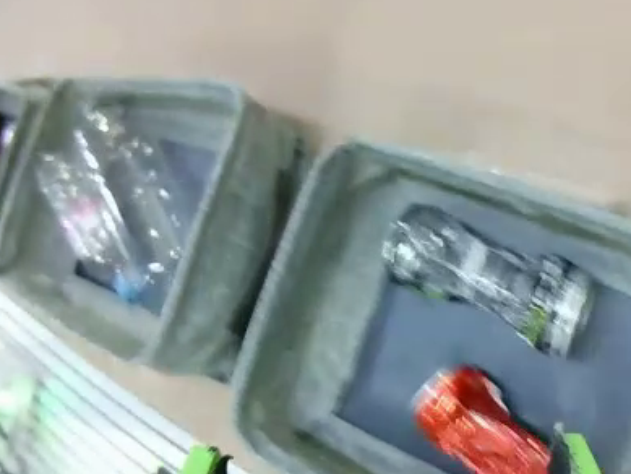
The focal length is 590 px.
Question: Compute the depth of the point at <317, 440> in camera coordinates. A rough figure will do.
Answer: It's about 43 cm away.

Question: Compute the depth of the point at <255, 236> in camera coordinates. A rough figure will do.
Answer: It's about 43 cm away.

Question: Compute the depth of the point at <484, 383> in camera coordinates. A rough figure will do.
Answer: It's about 35 cm away.

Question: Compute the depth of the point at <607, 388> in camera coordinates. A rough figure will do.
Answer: It's about 34 cm away.

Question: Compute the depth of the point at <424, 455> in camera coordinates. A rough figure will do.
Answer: It's about 39 cm away.

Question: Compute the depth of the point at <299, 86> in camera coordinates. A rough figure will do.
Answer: It's about 51 cm away.

